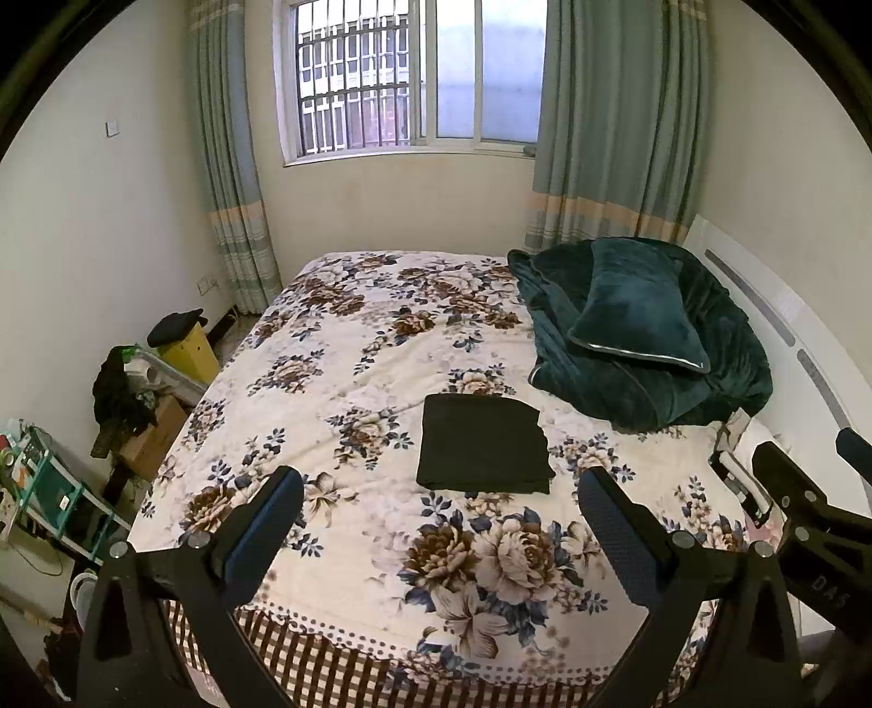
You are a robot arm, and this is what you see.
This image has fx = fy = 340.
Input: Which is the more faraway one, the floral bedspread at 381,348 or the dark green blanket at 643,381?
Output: the floral bedspread
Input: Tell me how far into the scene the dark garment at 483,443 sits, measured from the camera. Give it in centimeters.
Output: 74.7 centimeters
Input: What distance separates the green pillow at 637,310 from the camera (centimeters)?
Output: 74.6 centimeters
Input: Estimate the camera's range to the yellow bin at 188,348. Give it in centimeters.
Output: 119.8 centimeters
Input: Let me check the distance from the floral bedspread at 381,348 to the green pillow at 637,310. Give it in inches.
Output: 28.5 inches
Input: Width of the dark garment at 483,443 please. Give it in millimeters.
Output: 295 millimeters
